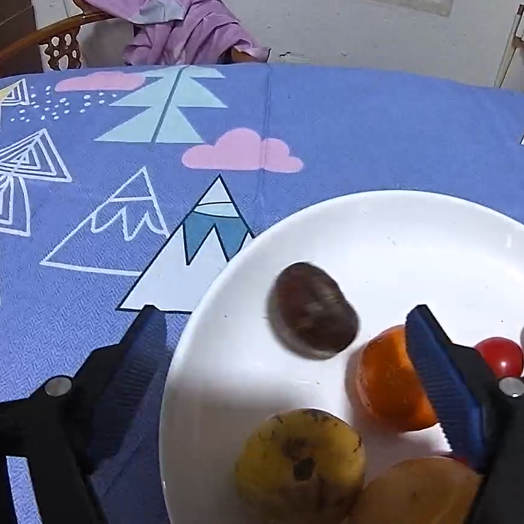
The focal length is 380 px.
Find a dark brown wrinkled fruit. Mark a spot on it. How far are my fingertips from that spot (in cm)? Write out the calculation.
Where the fingertips would meet: at (284, 312), depth ~ 13.1 cm
Dark brown wrinkled fruit: at (312, 318), depth ~ 15.3 cm
Forward = object depth - fingertip depth = 15.3 - 13.1 = 2.2 cm
Right of the fingertips ~ 1.2 cm
Down from the fingertips ~ 0.8 cm
Total distance = sqrt(forward**2 + right**2 + down**2) = sqrt(2.2**2 + 1.2**2 + 0.8**2) = 2.6 cm
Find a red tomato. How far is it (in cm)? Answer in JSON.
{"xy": [502, 353], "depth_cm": 14.4}
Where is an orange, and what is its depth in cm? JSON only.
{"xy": [387, 381], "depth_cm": 12.8}
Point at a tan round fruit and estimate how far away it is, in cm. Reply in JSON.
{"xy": [407, 518], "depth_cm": 7.4}
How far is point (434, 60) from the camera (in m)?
1.189
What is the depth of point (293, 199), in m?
0.249
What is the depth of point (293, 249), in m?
0.180
